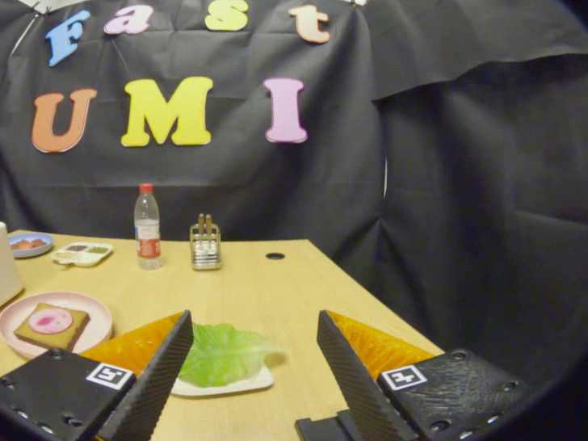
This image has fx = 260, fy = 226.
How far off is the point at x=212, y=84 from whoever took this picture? 838 mm.
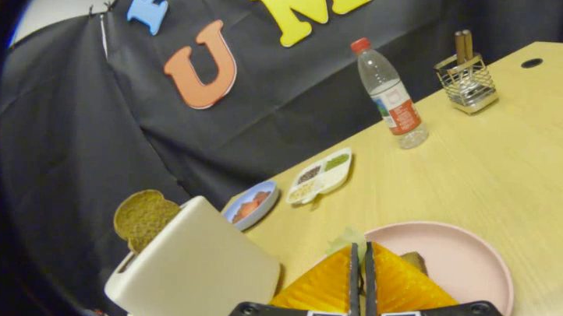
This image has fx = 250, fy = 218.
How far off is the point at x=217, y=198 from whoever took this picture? 1041 mm.
